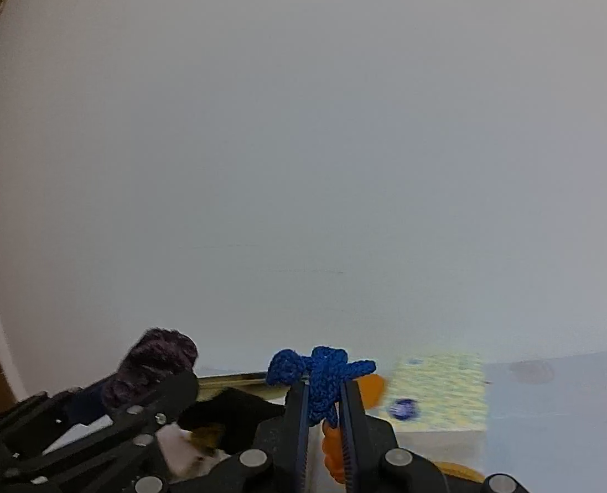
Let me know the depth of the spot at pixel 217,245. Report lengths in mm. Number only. 402
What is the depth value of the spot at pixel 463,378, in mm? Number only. 272
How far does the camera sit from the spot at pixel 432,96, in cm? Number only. 32.0
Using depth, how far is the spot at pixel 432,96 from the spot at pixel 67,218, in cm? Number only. 48.8
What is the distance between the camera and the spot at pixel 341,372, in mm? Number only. 121
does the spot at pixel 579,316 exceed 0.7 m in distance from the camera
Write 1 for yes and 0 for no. 0
